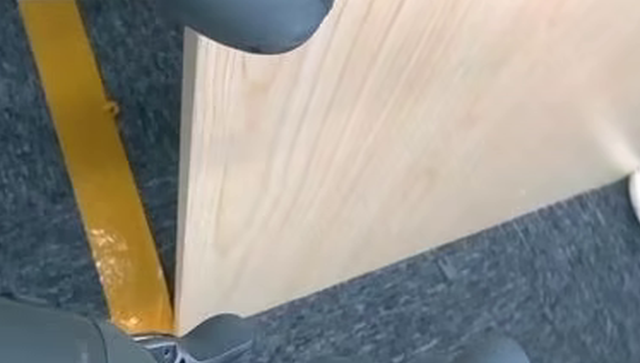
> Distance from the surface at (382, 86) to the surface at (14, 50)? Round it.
Best guess: 70 cm.
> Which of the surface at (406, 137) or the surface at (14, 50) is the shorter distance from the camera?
The surface at (406, 137), it seems.
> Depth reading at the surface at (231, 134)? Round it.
Somewhere near 39 cm.
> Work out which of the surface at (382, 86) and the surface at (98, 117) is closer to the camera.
The surface at (382, 86) is closer to the camera.
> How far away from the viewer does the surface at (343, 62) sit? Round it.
It's about 36 cm away.
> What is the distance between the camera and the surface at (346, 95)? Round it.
Close to 41 cm.
